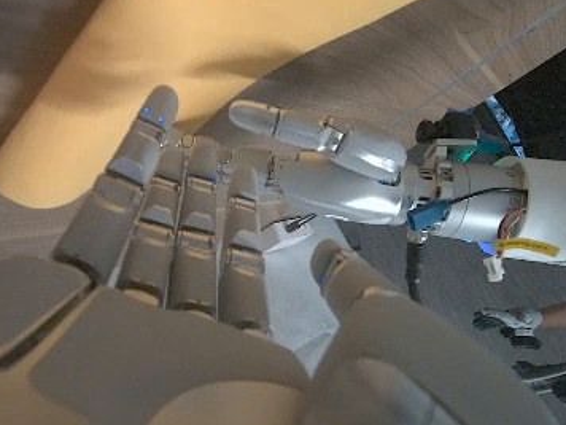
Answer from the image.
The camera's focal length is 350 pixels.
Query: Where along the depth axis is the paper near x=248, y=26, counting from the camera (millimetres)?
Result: 221
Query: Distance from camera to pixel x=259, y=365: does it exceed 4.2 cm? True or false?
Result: True.
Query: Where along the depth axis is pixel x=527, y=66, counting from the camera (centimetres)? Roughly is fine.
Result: 64
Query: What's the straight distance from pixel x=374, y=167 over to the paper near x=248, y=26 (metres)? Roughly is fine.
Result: 0.12
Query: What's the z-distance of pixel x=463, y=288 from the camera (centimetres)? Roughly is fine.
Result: 165
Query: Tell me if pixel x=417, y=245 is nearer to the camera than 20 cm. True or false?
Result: False.
